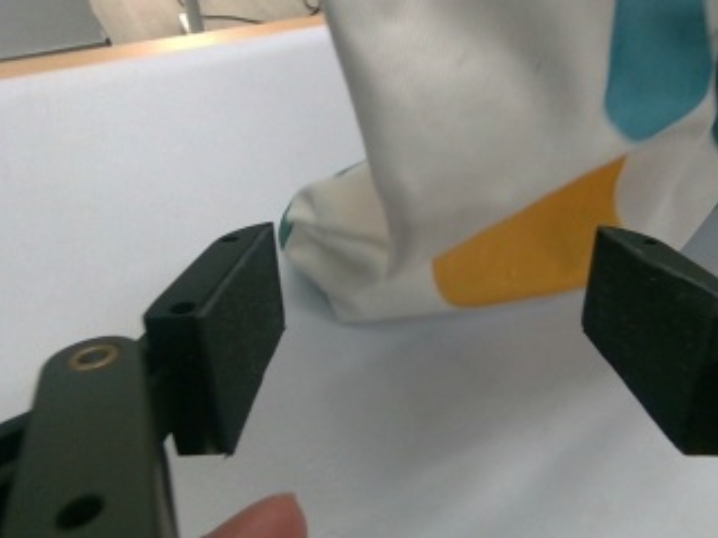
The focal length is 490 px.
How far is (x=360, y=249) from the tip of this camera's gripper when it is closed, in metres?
0.090

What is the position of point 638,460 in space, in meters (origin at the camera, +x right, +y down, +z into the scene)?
(0.117, 0.081, 0.193)

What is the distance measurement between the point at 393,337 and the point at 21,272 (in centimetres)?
18.1

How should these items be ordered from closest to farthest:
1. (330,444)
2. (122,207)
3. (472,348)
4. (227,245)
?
1. (227,245)
2. (330,444)
3. (472,348)
4. (122,207)

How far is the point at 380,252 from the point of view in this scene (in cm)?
19.3

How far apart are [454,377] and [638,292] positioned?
0.135m

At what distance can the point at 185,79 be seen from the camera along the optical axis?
363mm

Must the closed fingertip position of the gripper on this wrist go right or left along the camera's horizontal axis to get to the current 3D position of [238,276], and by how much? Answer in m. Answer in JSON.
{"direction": "left", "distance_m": 0.035}

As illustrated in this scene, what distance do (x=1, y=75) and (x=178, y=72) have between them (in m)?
0.138

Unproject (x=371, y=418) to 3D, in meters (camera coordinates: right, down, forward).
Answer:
(0.006, 0.062, 0.203)

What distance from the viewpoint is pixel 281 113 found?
1.121ft

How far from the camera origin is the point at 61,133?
31.7 centimetres

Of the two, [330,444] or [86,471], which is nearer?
[86,471]

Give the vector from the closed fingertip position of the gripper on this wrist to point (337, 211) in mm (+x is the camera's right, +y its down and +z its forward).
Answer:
(-22, -18, 90)

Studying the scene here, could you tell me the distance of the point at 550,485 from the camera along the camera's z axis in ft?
0.613

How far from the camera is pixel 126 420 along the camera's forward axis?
62mm

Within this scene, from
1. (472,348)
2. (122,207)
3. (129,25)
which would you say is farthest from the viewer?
(129,25)

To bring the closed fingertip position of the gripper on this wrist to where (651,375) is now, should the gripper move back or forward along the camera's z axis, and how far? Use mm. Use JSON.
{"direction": "back", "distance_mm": 22}

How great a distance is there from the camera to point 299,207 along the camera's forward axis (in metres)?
0.208

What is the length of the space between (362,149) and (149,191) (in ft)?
0.428

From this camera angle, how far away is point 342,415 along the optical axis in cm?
20.4

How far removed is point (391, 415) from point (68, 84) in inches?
12.63

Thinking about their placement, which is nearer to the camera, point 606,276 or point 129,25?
point 606,276

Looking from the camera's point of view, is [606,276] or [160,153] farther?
[160,153]

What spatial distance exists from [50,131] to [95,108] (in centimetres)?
3.2

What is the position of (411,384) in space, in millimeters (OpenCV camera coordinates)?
(24, 51, 214)

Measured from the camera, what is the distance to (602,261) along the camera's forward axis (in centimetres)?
10.2
